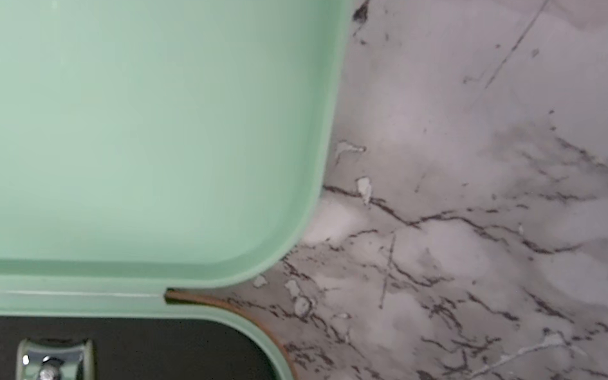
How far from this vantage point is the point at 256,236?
0.088m

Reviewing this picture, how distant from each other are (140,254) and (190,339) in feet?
0.088

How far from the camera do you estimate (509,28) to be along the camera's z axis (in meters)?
0.154

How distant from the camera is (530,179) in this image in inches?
5.82

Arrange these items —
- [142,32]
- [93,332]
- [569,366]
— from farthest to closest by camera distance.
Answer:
1. [569,366]
2. [93,332]
3. [142,32]

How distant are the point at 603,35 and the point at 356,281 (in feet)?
0.341

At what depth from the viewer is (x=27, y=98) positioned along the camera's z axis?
0.069m

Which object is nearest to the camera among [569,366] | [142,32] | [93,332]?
[142,32]

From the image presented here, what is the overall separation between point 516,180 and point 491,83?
28 mm

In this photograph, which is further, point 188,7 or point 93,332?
point 93,332

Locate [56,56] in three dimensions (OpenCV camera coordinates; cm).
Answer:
(-4.1, -2.1, 6.8)

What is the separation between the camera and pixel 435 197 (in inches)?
5.49

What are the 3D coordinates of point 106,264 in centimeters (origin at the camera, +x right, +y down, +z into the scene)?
(-4.2, 1.5, 8.4)

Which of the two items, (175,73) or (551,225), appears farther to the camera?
(551,225)

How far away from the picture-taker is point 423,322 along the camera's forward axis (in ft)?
0.434

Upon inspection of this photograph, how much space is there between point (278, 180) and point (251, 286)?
0.046m

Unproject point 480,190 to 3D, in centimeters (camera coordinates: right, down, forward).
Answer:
(5.0, 0.2, 14.3)

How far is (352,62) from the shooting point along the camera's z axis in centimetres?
14.0

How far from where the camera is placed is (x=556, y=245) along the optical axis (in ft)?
0.481

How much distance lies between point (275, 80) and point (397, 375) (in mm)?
90

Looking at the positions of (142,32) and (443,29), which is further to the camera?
(443,29)

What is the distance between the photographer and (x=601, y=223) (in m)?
0.152
